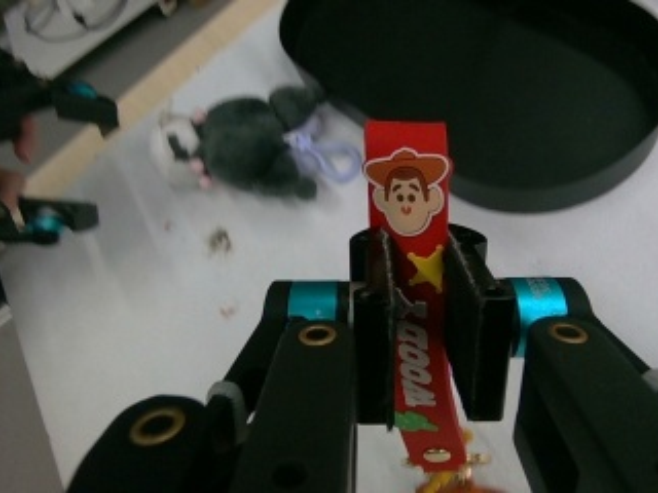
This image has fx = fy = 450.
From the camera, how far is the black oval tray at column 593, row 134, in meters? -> approximately 0.249 m
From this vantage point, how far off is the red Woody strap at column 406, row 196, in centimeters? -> approximately 8.6 cm
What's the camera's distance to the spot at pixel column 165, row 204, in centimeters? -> approximately 36.6 cm
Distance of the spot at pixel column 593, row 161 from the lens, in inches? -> approximately 9.6 in
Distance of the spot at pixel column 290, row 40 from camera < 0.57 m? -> yes
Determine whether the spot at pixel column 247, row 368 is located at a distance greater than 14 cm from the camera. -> no
